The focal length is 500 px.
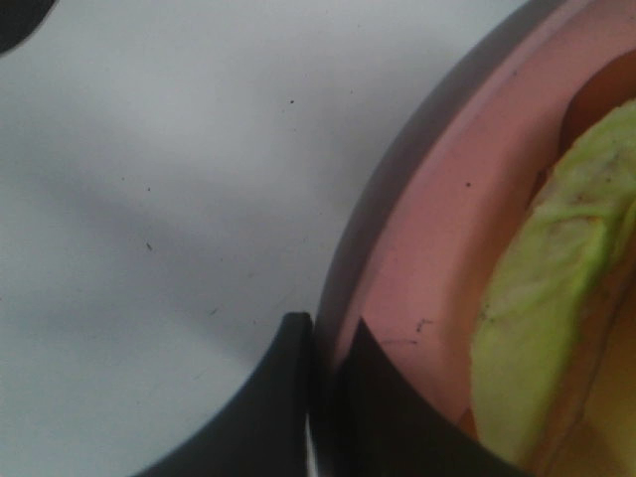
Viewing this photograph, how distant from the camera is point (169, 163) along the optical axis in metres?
0.233

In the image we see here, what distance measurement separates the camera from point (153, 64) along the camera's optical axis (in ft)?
0.700

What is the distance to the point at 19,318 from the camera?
0.785 ft

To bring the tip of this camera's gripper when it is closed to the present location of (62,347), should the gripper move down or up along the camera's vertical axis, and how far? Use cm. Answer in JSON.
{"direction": "down", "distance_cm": 3.3}

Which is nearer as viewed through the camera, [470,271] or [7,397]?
[470,271]

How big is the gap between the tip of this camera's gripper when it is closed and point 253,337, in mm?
180

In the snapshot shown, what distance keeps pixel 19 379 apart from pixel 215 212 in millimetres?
130

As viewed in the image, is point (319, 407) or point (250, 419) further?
point (319, 407)

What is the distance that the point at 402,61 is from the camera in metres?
0.251

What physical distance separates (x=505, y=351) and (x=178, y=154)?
17.0cm

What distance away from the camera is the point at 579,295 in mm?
113

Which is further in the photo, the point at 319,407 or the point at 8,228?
the point at 8,228

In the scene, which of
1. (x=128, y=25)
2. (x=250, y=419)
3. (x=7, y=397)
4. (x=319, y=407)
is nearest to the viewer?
(x=250, y=419)

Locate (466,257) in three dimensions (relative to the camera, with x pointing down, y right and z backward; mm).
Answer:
(9, 36, -120)

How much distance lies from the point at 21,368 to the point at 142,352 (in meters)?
0.057

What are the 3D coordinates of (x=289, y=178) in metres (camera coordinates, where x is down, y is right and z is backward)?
(-0.021, -0.014, -0.257)

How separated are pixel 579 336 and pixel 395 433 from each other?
6.7 cm

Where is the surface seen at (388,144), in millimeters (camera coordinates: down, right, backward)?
(-41, 38, -268)

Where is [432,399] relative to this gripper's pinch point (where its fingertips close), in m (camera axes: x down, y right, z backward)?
(0.017, 0.030, -0.012)

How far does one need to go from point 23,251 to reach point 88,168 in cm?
4.9

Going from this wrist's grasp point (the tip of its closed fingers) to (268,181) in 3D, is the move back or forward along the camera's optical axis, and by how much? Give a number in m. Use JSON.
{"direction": "forward", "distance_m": 0.133}

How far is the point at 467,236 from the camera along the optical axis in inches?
4.64

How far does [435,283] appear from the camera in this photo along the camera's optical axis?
0.120 m

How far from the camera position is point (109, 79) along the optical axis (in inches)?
8.28

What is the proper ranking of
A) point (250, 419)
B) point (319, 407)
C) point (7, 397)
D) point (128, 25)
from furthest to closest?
point (7, 397)
point (128, 25)
point (319, 407)
point (250, 419)

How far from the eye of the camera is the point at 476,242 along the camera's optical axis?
0.119 meters

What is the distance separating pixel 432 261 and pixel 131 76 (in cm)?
15.9
